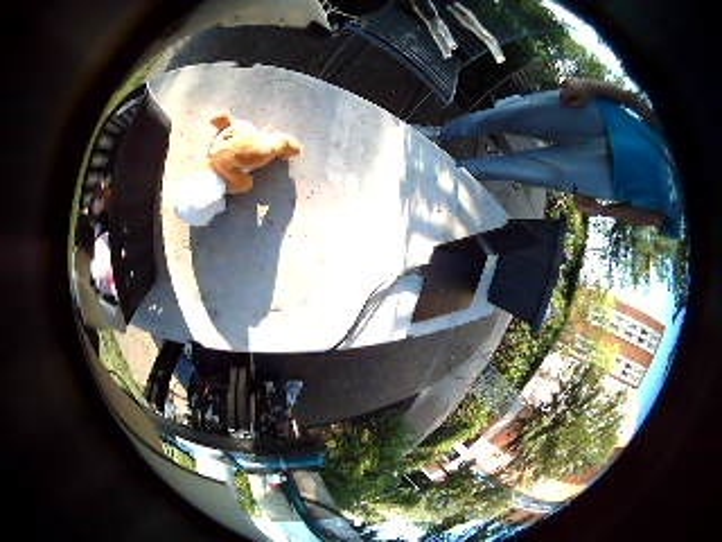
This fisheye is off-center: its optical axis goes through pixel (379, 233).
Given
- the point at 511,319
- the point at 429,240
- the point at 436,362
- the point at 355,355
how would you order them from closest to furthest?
1. the point at 429,240
2. the point at 355,355
3. the point at 436,362
4. the point at 511,319

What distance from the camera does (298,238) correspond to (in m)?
0.290

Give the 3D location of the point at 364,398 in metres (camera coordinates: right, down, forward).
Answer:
(-0.115, 1.394, 1.251)

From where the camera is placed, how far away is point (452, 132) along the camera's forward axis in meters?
0.725

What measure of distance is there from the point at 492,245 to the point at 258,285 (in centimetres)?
55.8

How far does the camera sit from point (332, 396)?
3.528ft

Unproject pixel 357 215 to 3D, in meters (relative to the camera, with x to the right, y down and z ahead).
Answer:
(-0.039, -0.066, 0.336)

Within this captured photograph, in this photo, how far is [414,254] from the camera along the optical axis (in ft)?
1.417

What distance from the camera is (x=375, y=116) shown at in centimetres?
30.5

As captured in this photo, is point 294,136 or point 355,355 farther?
point 355,355

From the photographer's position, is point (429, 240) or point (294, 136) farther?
point (429, 240)

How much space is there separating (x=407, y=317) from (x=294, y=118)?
1.837 ft

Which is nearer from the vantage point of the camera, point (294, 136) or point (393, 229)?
point (294, 136)

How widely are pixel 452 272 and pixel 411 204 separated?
0.270m

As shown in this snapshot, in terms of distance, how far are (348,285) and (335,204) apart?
173 mm

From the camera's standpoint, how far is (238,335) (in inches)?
10.42

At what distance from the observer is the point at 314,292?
0.329 metres

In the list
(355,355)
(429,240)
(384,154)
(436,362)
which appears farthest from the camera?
(436,362)

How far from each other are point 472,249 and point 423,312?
247mm

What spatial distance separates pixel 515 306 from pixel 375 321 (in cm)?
64.5

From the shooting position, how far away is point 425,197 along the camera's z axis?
16.23 inches

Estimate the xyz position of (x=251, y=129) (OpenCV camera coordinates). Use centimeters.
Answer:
(-15.9, -15.1, 15.3)

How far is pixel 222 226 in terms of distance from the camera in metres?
0.217
